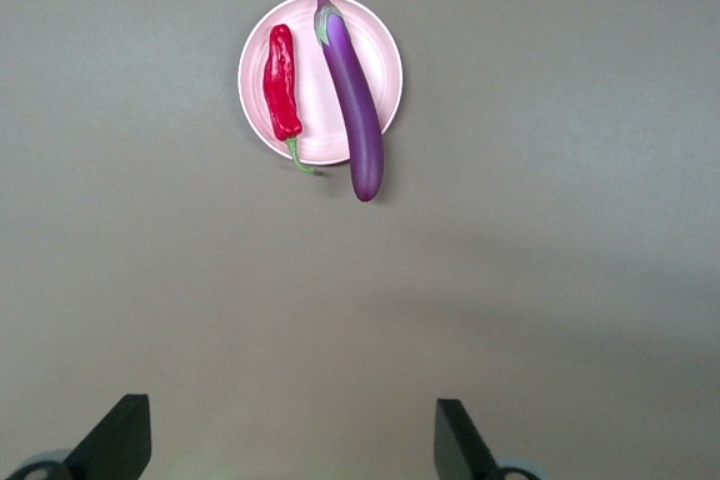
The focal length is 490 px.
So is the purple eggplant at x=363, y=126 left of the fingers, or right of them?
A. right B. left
A.
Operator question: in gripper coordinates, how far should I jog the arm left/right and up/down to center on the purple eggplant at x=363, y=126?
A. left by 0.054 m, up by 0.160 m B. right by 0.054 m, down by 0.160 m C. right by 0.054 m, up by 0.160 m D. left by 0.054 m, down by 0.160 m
C.
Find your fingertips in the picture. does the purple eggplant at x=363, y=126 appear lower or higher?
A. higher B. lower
A.
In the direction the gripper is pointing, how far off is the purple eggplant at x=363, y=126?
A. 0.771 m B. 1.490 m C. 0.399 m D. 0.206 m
C.
